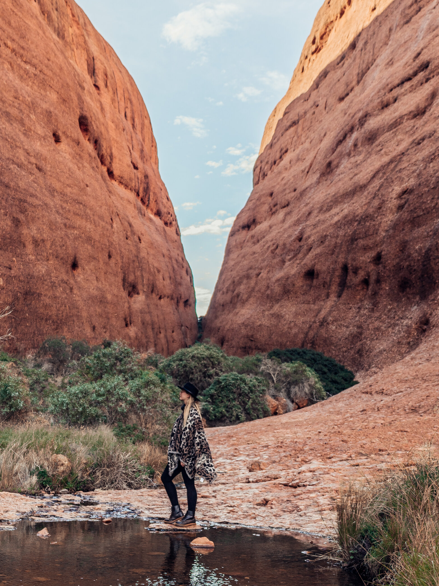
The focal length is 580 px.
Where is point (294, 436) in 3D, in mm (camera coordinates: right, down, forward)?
(1432, 2764, 11213)

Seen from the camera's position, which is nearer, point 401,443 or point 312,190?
point 401,443

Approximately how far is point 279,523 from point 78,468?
9.83 feet

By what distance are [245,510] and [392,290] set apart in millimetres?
15253

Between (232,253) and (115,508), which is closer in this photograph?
(115,508)

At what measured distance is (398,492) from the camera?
4.81m

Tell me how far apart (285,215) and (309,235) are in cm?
662

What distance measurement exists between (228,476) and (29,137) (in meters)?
20.1

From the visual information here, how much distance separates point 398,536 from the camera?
4096mm

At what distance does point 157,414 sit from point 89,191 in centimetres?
1944

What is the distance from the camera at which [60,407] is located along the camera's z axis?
10923 mm

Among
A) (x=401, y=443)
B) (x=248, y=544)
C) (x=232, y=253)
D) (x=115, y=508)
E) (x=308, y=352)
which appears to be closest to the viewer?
(x=248, y=544)

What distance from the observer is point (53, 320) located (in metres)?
23.0

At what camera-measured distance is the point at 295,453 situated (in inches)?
382

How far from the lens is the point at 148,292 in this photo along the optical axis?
36.5m

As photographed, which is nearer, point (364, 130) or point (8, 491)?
point (8, 491)

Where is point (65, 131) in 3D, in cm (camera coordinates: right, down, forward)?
(-751, -786, 2824)

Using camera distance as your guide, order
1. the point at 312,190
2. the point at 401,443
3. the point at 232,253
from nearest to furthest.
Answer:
the point at 401,443, the point at 312,190, the point at 232,253

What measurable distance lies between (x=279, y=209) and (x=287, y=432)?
25691 mm

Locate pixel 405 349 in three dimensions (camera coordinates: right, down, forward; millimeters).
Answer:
(5844, 1807, 18799)

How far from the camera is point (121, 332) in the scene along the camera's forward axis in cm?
2970

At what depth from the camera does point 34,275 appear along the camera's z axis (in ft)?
73.2

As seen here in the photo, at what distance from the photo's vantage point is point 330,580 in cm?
420
